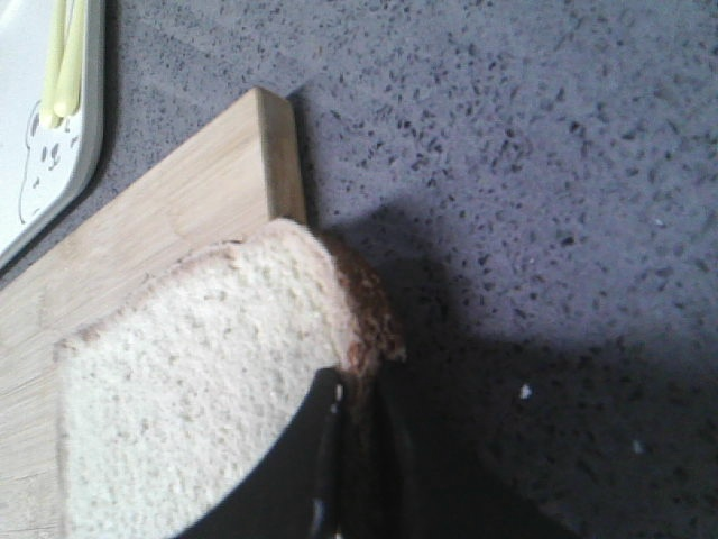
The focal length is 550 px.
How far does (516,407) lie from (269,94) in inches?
5.06

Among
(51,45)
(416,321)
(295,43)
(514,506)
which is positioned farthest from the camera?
(51,45)

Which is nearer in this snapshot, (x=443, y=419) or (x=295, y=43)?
(x=443, y=419)

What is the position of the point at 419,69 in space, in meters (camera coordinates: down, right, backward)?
(-0.056, 0.019, -0.165)

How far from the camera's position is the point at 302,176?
0.190m

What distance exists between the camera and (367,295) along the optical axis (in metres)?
0.120

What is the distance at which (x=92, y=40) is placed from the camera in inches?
12.60

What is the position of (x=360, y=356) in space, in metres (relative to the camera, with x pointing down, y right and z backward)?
(0.020, 0.001, -0.110)

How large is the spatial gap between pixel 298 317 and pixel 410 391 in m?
0.040

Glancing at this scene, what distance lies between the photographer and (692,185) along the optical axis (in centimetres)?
11.1

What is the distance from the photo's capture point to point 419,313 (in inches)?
5.80

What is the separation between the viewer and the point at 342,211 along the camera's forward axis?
0.174m

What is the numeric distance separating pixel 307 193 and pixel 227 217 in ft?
0.094

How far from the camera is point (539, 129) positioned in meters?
0.135

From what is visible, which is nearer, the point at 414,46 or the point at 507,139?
the point at 507,139

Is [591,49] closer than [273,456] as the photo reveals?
No

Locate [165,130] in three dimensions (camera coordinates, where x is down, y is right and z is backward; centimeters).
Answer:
(-6.0, -9.0, -26.4)

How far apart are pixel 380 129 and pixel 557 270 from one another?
0.237ft

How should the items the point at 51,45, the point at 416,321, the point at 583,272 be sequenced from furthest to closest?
1. the point at 51,45
2. the point at 416,321
3. the point at 583,272

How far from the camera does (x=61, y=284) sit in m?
0.268

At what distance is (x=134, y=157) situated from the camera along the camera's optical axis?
0.922ft

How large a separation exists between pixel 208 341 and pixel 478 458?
2.97 inches

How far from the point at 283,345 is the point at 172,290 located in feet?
0.165
